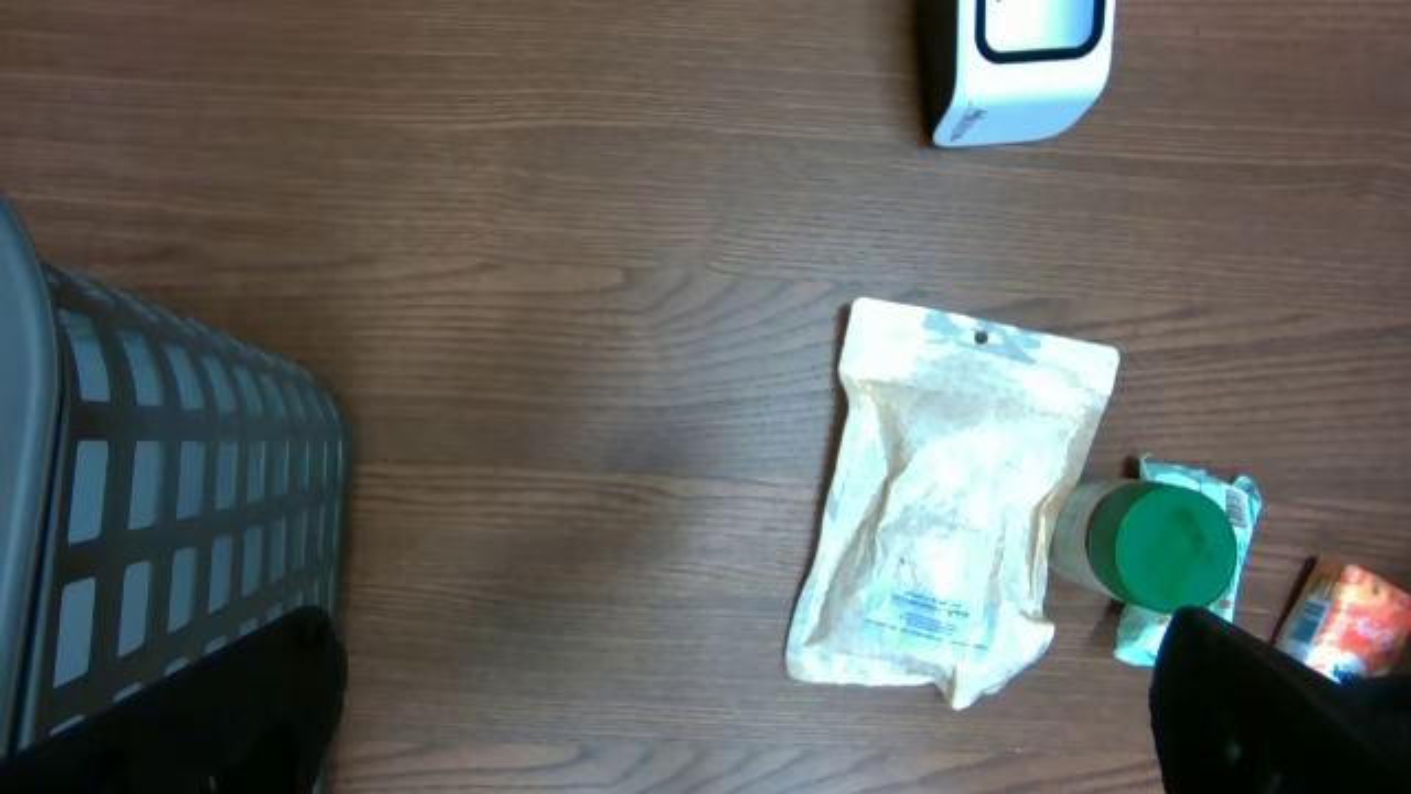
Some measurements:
<question>Imagine arms parked at each side of the frame. Which arm, left or right, would need to stretch less to reach the packet at <977, 395>?</question>
<answer>right</answer>
<question>Suppose the image is mirrored across its vertical midline. Is the packet at <977, 395> then right or left of centre?</question>
<answer>left</answer>
<question>If the wrist turned the camera away from the white barcode scanner, would it be turning left or right?</question>
<answer>left</answer>
<question>What sign is the white barcode scanner's horizontal offset from centre if rightward counts as positive, negative or positive?</question>
<answer>positive</answer>
